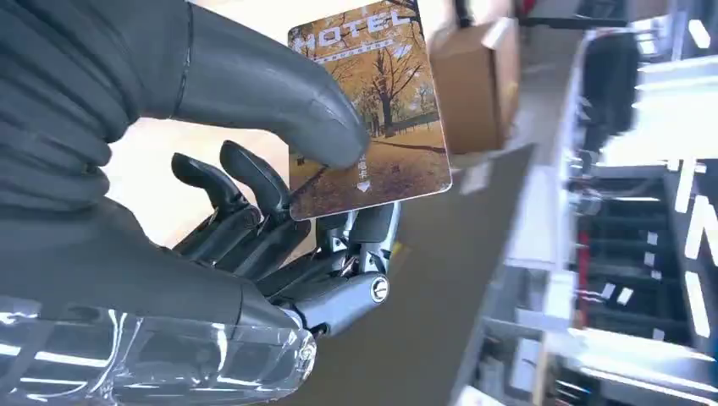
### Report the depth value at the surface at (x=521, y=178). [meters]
0.383 m.

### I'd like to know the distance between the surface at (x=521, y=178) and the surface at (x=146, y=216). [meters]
0.361 m.

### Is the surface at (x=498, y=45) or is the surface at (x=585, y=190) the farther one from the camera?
The surface at (x=498, y=45).

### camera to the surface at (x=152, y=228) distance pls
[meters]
0.316 m.

